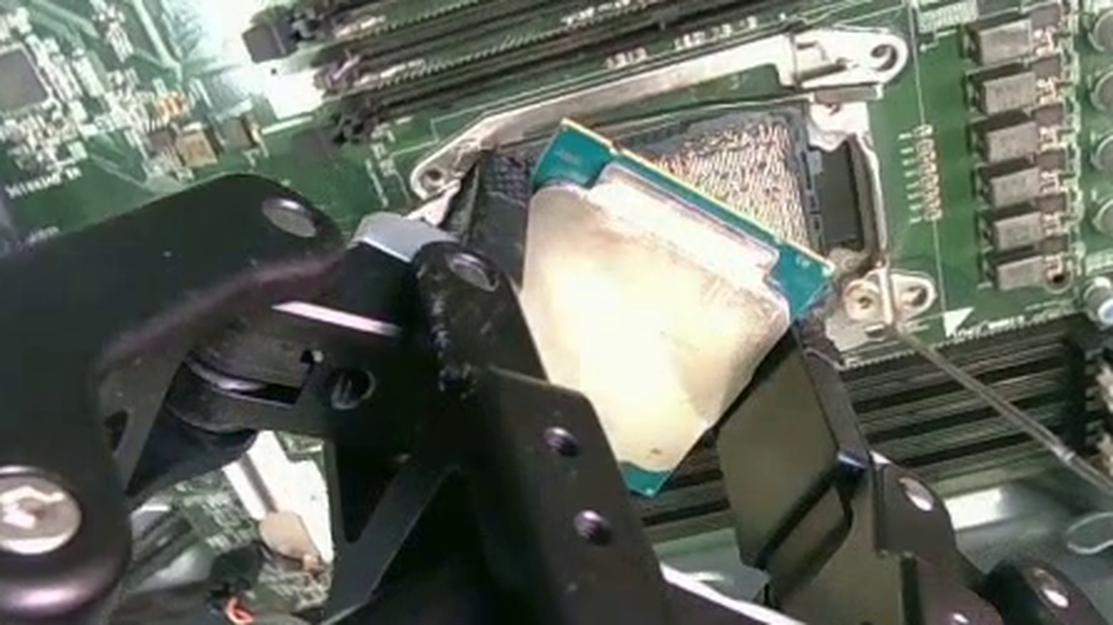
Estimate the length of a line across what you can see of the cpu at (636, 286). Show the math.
True size ≈ 4.4 cm
Opposite edges: (534, 190), (742, 387)
Apparent size = sqrt((742 - 534)^2 + (387 - 190)^2) = 286 px
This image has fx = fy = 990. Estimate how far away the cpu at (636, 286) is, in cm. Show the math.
Depth = focal length * true size / apparent size = 990 * 4.4 / 286 = 15.2 cm
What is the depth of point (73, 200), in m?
0.21
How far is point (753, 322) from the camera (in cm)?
14.4
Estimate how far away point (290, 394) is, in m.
0.10
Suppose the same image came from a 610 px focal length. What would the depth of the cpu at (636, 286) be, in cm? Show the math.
Depth = focal length * true size / apparent size = 610 * 4.4 / 286 = 9.4 cm
